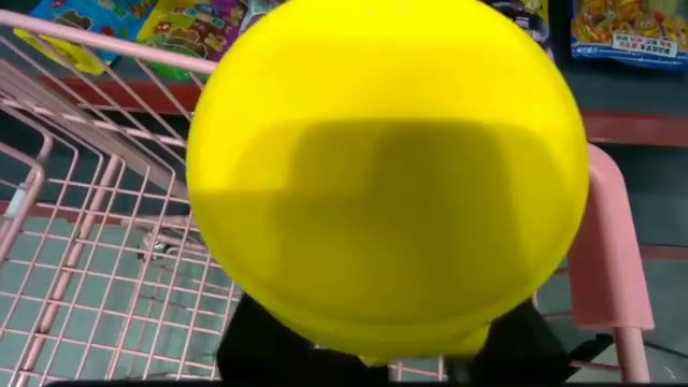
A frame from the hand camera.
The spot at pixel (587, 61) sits 433 mm from the camera.
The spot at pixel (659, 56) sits 411 mm from the camera.
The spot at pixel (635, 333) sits 133 mm from the camera.
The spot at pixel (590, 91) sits 421 mm from the camera.
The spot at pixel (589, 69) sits 430 mm from the camera.
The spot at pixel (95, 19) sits 413 mm from the camera.
